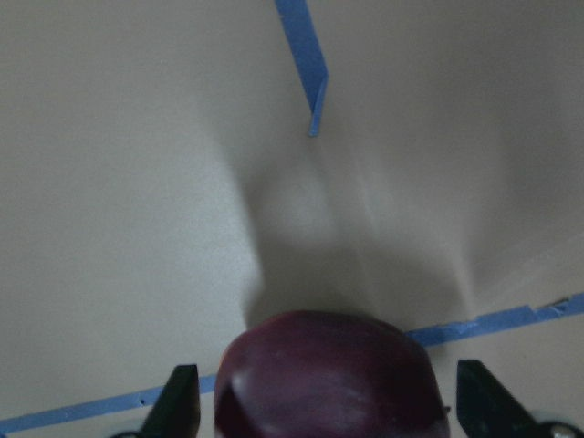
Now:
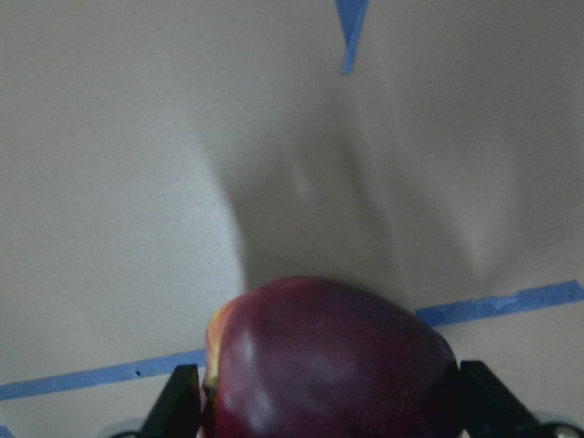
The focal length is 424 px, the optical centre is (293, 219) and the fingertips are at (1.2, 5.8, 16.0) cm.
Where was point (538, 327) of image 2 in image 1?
[499, 347]
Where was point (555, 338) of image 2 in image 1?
[515, 357]
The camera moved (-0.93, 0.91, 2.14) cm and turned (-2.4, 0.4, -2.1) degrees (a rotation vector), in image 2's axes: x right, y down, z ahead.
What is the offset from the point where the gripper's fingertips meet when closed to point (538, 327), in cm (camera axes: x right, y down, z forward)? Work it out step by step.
In image 1: (499, 347)
Lens distortion: small
Without the rotation = (499, 347) rotated by (2.4, -0.4, 2.1) degrees = (488, 335)
Shift in x = 488 - 538 = -50 px
Pixels from centre = 488 - 293 = 195 px
Depth = (focal length * move right - pixels from centre * move ahead) / shift = (424 * (-0.93) - 195 * 2.14) / (-50) = (-394.32 - 417.3) / (-50) = -811.62 / (-50) = 16.2 cm
Right of the camera = (x - centre x) * depth / focal length = (538 - 293) * 16.2 / 424 = 9.4 cm
Down from the camera = (y - centre y) * depth / focal length = (327 - 219) * 16.2 / 424 = 4.1 cm
Offset = (right, down, depth) - fingertips = (9.4, 4.1, 16.2) - (1.2, 5.8, 16.0) = (8.2, -1.7, 0.2) cm
Between the fingers? no
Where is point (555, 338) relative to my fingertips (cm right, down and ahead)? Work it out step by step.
In image 1: (515, 357)
Lens distortion: small
Without the rotation = (515, 357) rotated by (2.4, -0.4, 2.1) degrees = (504, 345)
Shift in x = 504 - 555 = -51 px
Pixels from centre = 504 - 293 = 211 px
Depth = (focal length * move right - pixels from centre * move ahead) / shift = (424 * (-0.93) - 211 * 2.14) / (-51) = (-394.32 - 451.54) / (-51) = -845.86 / (-51) = 16.6 cm
Right of the camera = (x - centre x) * depth / focal length = (555 - 293) * 16.6 / 424 = 10.3 cm
Down from the camera = (y - centre y) * depth / focal length = (338 - 219) * 16.6 / 424 = 4.7 cm
Offset = (right, down, depth) - fingertips = (10.3, 4.7, 16.6) - (1.2, 5.8, 16.0) = (9.1, -1.1, 0.6) cm
Between the fingers? no
